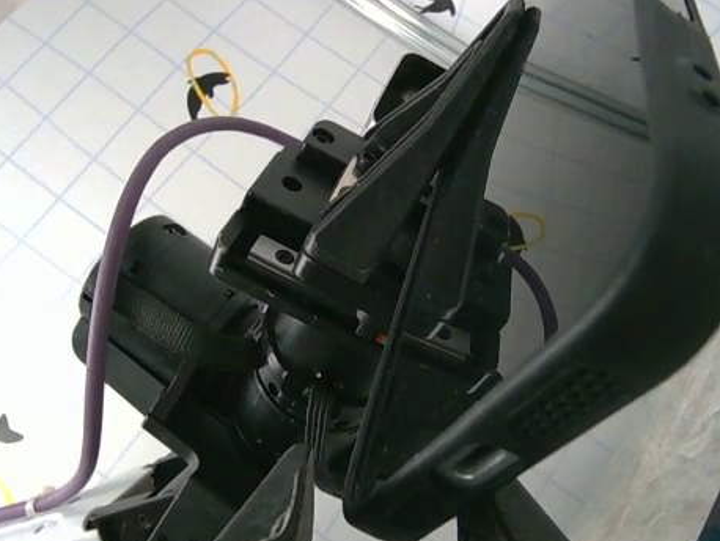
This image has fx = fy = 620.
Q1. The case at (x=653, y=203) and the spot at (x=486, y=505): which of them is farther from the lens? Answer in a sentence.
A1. That's the spot at (x=486, y=505).

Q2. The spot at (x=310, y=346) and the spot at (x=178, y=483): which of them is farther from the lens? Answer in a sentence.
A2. That's the spot at (x=178, y=483).

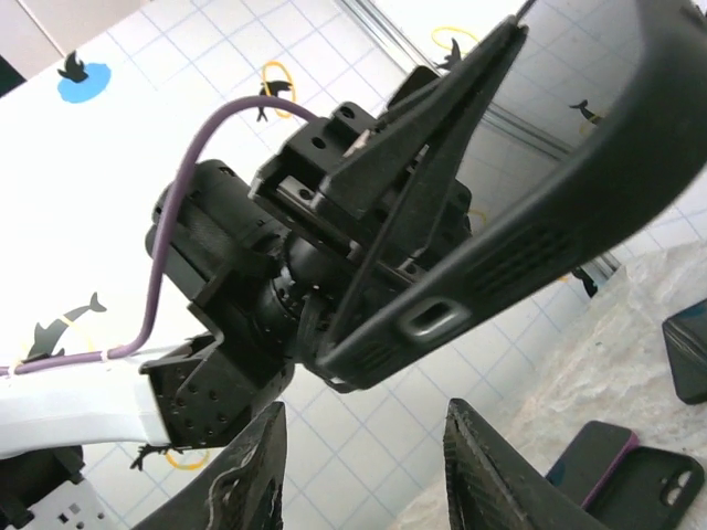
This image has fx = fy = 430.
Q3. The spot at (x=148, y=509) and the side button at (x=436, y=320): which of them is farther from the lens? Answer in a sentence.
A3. That's the spot at (x=148, y=509).

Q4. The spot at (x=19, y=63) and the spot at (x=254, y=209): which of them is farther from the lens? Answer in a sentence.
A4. That's the spot at (x=19, y=63).

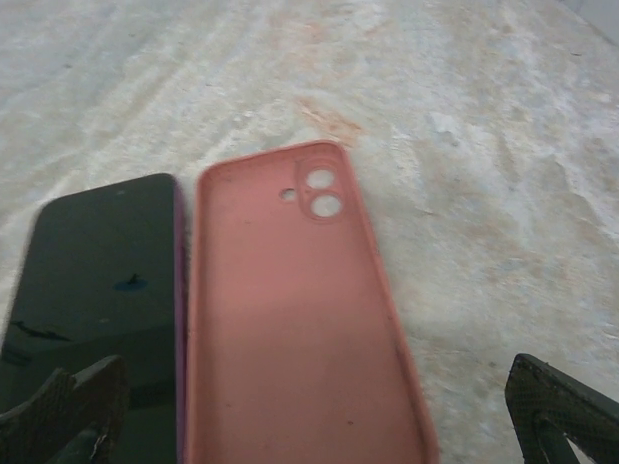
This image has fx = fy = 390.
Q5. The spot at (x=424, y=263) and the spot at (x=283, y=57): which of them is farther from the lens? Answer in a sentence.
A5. That's the spot at (x=283, y=57).

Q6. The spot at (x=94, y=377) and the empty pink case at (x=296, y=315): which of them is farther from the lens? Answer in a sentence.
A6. That's the empty pink case at (x=296, y=315).

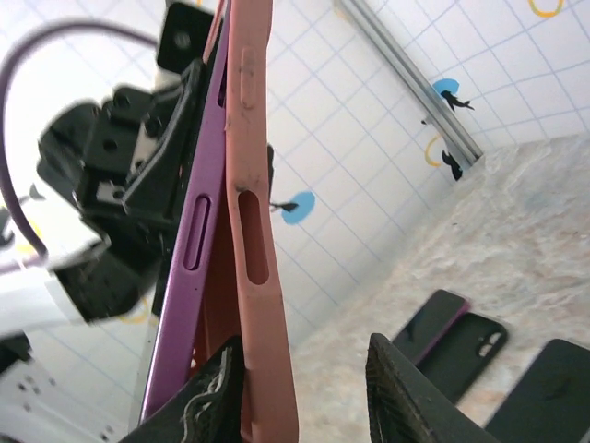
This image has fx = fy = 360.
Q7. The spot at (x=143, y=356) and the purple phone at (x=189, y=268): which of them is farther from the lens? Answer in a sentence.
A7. That's the spot at (x=143, y=356).

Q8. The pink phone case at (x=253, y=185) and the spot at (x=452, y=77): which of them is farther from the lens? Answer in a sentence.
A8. That's the spot at (x=452, y=77).

